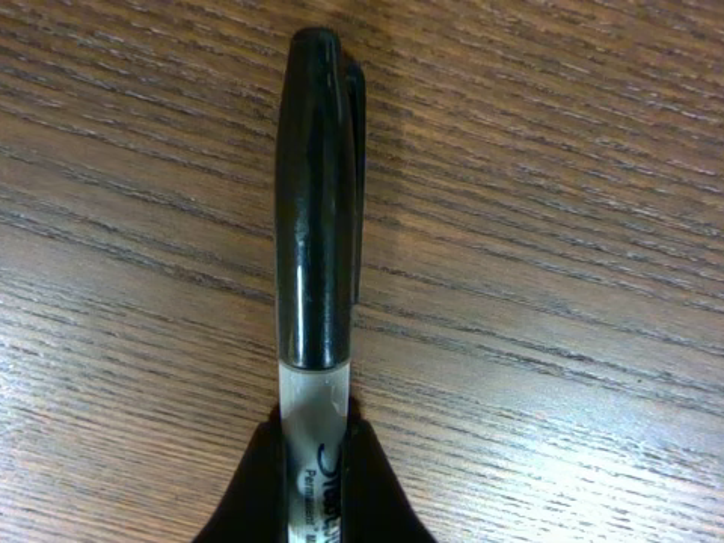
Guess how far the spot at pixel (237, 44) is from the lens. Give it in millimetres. 75 mm
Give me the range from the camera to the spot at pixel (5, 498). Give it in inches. 3.9 in
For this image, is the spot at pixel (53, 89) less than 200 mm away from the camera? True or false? true
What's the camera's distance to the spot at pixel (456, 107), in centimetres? 8.0 cm
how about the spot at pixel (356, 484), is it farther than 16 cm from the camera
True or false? false
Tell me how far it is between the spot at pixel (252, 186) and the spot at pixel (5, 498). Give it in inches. 3.4 in
